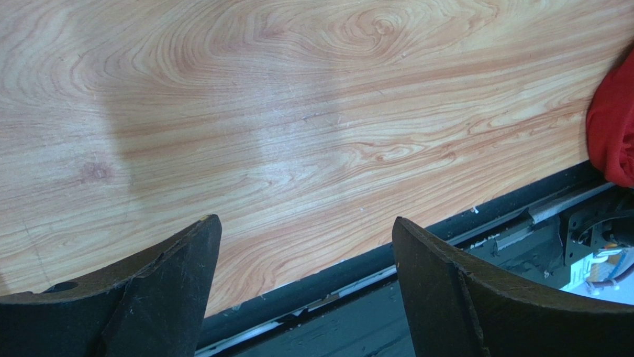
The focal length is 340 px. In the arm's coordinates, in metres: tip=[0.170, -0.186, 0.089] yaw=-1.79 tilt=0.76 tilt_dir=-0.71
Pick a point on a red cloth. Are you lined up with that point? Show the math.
Red cloth: at (611, 125)
Going straight down, the gripper lands at: (255, 184)
Gap right in the picture ≈ 0.358 m
Gap up in the picture ≈ 0.035 m
Picture right, in the arm's axes = (cos(yaw), sin(yaw)) = (cos(-1.79), sin(-1.79)) = (-0.217, -0.976)
Picture up, in the arm's axes = (-sin(yaw), cos(yaw)) = (0.976, -0.217)
Move = gap right × picture right + gap up × picture up = 0.358 × (-0.217, -0.976) + 0.035 × (0.976, -0.217) = (-0.044, -0.357) m
Target = tip + move = (0.170, -0.186) + (-0.044, -0.357) = (0.126, -0.543) m
Length of the move = √((-0.044)² + (-0.357)²) = 0.360 m
Lined up (within 0.02 m)? 0.360 ≥ 0.02, so no
